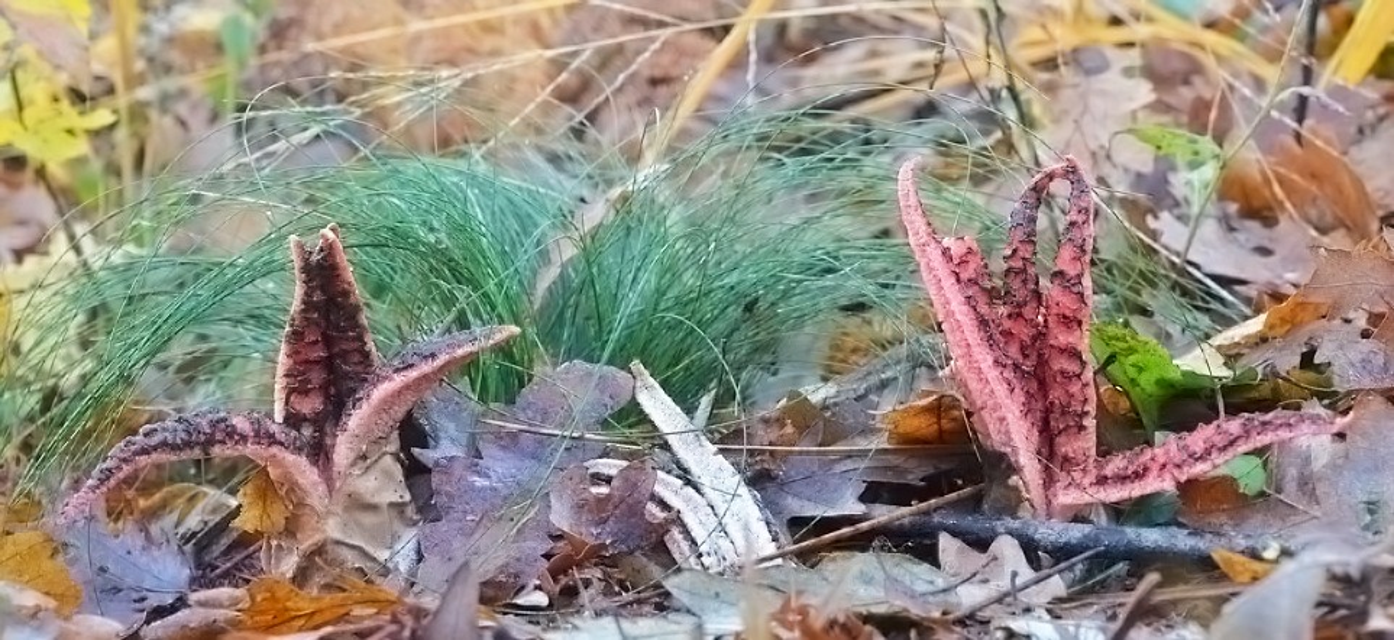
Query: Which is nearer in depth, the yellow leaf at (310, 607) or the dry brown leaf at (1242, 248)?
Result: the yellow leaf
Query: Check: the weathered stick at (1070, 537) nearer than 29 centimetres to camera? Return a boolean.
Result: false
Query: What's the distance between the dry brown leaf at (1242, 248) and the yellow leaf at (310, 607)? Round it. Don't use digits.
Result: forty centimetres
Query: Could you estimate how far the curled dead leaf at (1303, 186) is from the camera? Round it. Don't use digits.
Result: seventy-four centimetres
